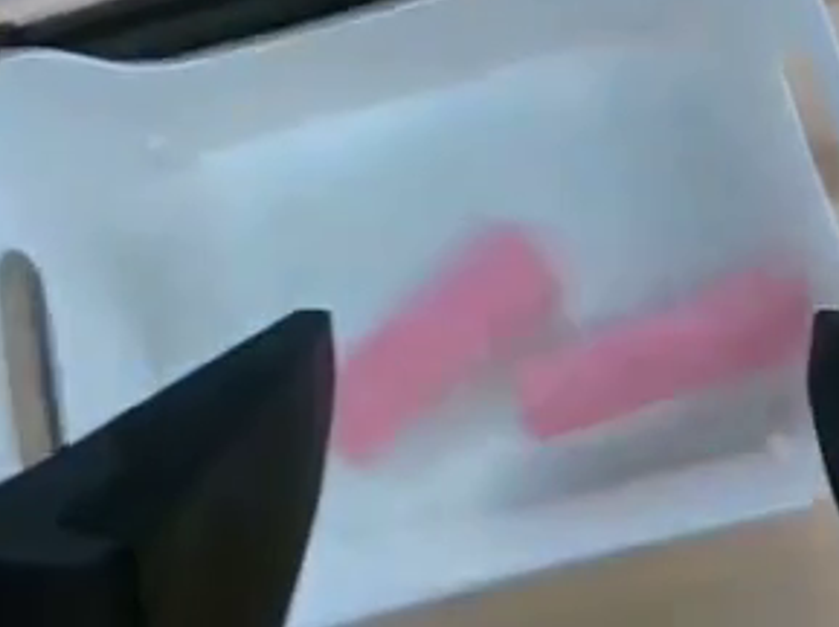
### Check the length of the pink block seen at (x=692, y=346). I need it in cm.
I make the pink block seen at (x=692, y=346) about 8.4 cm.

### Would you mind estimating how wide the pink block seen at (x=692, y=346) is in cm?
That'd be about 2.4 cm.

